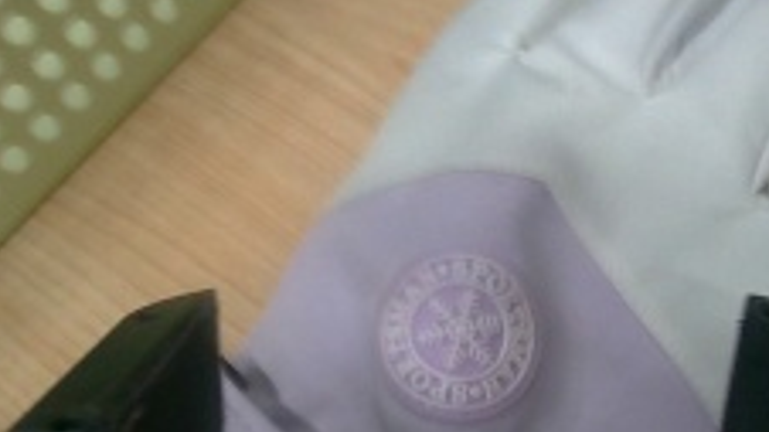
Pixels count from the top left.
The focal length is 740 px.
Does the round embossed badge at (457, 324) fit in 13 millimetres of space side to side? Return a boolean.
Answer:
false
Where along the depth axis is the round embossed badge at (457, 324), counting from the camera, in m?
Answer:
0.13 metres
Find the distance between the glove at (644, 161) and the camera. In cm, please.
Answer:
14 centimetres
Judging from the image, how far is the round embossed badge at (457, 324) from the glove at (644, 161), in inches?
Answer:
2 inches
